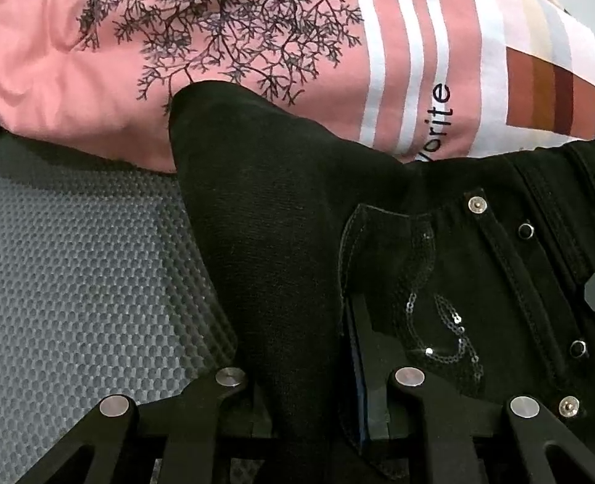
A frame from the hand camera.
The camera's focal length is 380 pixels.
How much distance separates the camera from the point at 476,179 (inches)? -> 7.0 inches.
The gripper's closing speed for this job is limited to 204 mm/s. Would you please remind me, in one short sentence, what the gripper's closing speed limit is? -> The gripper's closing speed limit is 204 mm/s.
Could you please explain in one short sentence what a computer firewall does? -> A firewall filters network traffic to block unwanted connections.
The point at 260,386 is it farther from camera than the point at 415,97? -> No.
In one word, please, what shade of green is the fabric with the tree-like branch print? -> Pink
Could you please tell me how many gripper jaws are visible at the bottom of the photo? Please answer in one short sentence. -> There are two gripper jaws visible.
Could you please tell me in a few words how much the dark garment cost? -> Can't tell from the photo.
